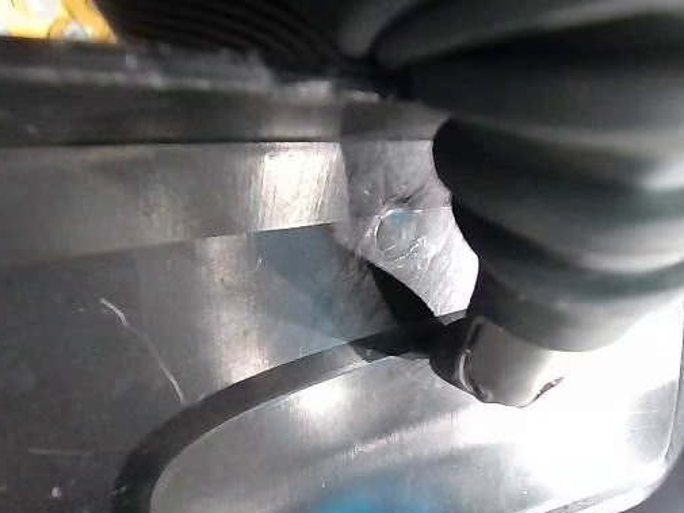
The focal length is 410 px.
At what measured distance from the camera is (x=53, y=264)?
0.311 ft

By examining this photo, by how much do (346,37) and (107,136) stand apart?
0.056m

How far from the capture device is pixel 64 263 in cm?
9.6

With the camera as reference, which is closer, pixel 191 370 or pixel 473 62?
pixel 473 62

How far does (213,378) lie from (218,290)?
0.027 metres

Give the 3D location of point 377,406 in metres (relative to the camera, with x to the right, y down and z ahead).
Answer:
(0.011, 0.047, 0.123)

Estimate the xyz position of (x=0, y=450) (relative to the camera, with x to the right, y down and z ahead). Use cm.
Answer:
(-8.5, 4.8, 9.7)

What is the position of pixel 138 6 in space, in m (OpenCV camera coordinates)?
(-0.036, -0.044, 0.076)

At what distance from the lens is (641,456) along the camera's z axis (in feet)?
0.561

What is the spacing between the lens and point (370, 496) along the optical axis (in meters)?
0.134

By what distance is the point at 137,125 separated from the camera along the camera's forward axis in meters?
0.083

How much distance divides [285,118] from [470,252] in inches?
2.29

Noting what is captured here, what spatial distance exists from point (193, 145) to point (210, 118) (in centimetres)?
1.1

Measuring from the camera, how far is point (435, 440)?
0.134 m

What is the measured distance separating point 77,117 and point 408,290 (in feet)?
0.273

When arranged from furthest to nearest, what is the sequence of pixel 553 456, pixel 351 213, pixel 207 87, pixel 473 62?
1. pixel 553 456
2. pixel 351 213
3. pixel 207 87
4. pixel 473 62

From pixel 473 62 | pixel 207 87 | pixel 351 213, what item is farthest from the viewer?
pixel 351 213

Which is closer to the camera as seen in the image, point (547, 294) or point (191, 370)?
point (547, 294)

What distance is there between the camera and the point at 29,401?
3.88 inches

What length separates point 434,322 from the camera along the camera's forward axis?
0.117 meters

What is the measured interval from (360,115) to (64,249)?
7.3cm

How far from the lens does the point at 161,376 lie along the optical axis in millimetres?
105

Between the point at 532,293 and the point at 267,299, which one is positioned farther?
the point at 267,299
